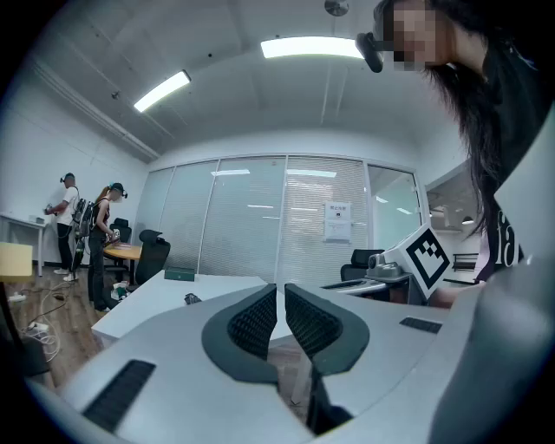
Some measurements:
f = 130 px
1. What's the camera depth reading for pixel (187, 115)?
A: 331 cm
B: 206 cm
B
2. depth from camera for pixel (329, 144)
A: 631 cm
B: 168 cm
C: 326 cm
B
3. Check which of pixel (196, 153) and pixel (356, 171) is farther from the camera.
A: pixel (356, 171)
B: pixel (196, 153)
B
